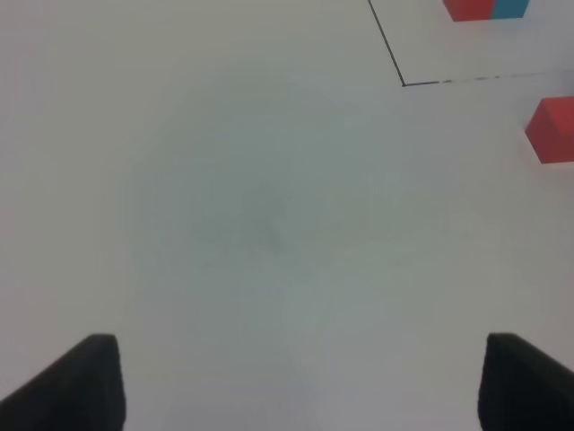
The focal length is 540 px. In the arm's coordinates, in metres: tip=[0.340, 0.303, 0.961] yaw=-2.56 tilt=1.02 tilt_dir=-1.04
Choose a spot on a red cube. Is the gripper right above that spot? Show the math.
Red cube: at (551, 127)
Where the gripper would land: below the image
Error right in the image: about 0.229 m
Error up in the image: about 0.278 m
Image right, in the arm's axes = (cos(yaw), sin(yaw)) = (cos(-2.56), sin(-2.56)) = (-0.836, -0.549)
Image up, in the arm's axes = (-sin(yaw), cos(yaw)) = (0.549, -0.836)
Move = error right * image right + error up * image up = 0.229 * (-0.836, -0.549) + 0.278 * (0.549, -0.836) = (-0.039, -0.358) m
New position = tip + move = (0.340, 0.303) + (-0.039, -0.358) = (0.301, -0.055) m
Length of the move = sqrt((-0.039)^2 + (-0.358)^2) = 0.360 m
Lined up (within 0.02 m)? 0.360 >= 0.02, so no
